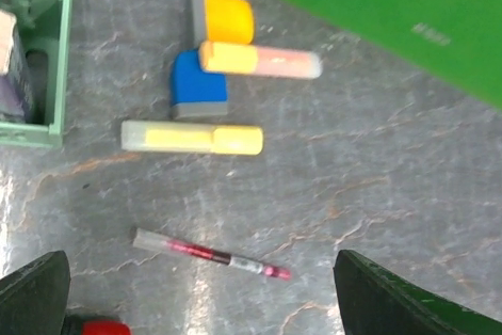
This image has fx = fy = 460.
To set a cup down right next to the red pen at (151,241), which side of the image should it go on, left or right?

Left

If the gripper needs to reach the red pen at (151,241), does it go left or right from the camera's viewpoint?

Left

